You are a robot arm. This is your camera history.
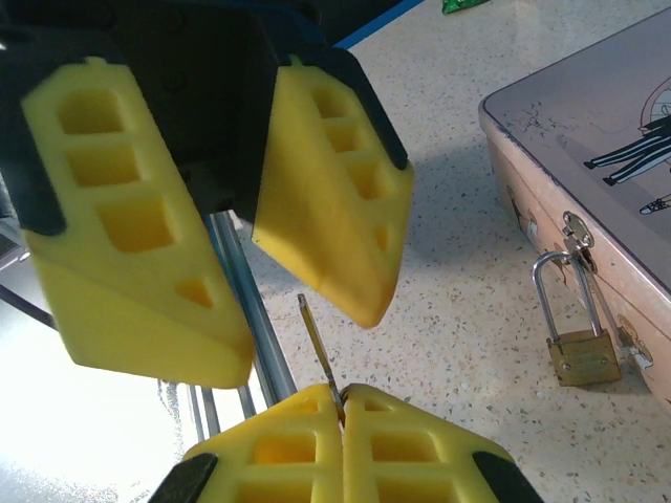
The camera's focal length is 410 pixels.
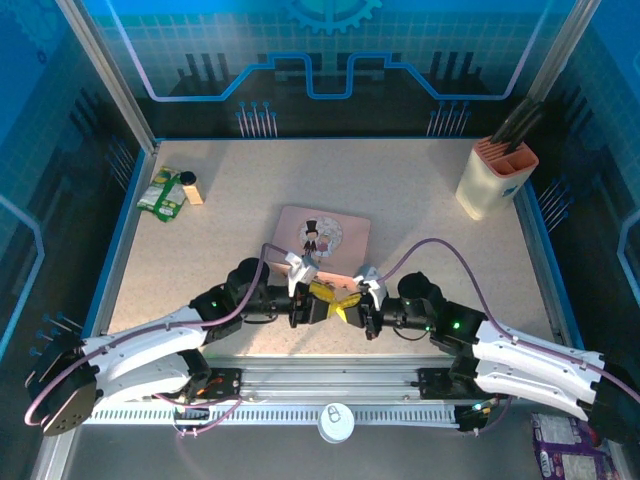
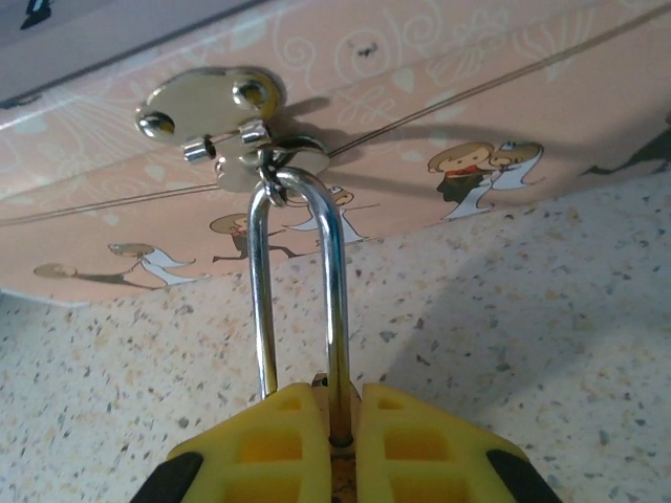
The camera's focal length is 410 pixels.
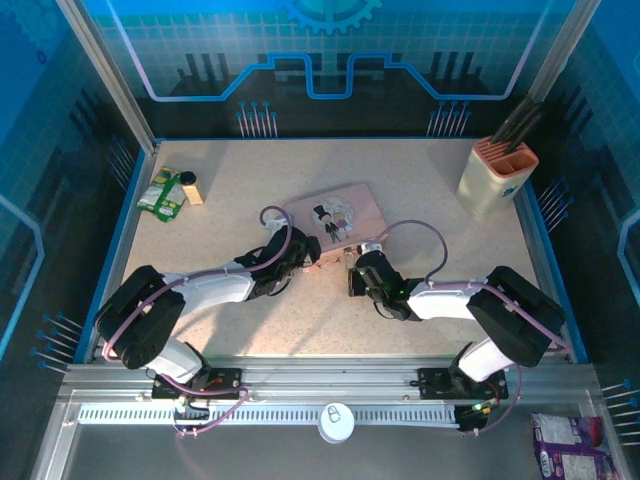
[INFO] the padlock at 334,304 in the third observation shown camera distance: 3.0 in
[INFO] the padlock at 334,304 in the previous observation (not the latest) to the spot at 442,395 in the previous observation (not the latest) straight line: 2.1 in
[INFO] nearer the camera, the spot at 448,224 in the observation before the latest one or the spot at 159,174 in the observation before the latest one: the spot at 159,174 in the observation before the latest one
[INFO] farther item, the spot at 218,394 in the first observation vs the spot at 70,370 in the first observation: the spot at 70,370 in the first observation
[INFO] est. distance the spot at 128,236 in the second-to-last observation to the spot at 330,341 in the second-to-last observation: 2.6 in
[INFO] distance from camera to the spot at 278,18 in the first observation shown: 4.2 in
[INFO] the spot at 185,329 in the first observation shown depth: 2.5 in
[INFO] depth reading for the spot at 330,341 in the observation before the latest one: 3.1 in
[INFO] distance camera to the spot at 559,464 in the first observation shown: 8.1 in
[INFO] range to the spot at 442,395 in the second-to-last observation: 4.3 in
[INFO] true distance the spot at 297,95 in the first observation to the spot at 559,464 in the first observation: 8.5 in
